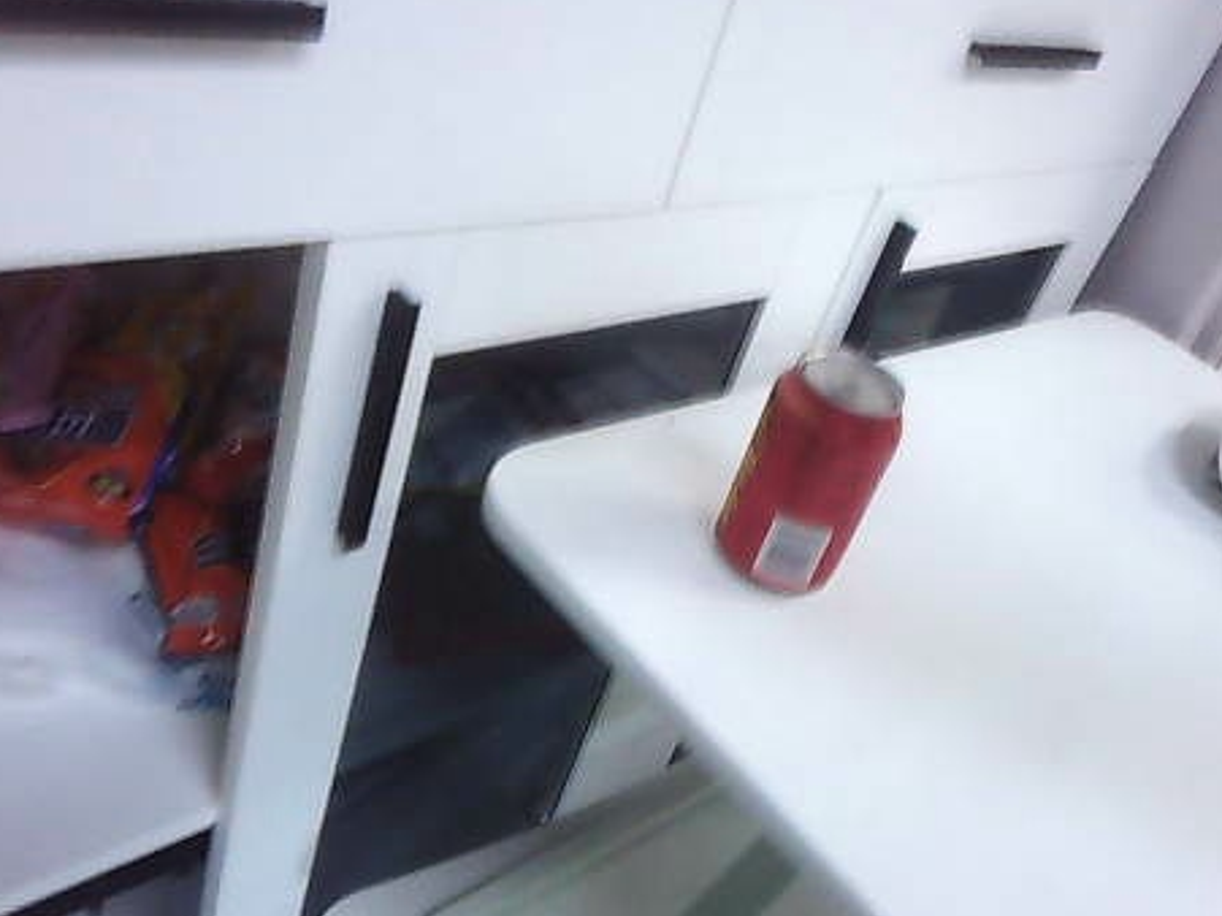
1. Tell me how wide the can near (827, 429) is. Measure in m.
0.061
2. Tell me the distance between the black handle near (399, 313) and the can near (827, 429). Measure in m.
0.201
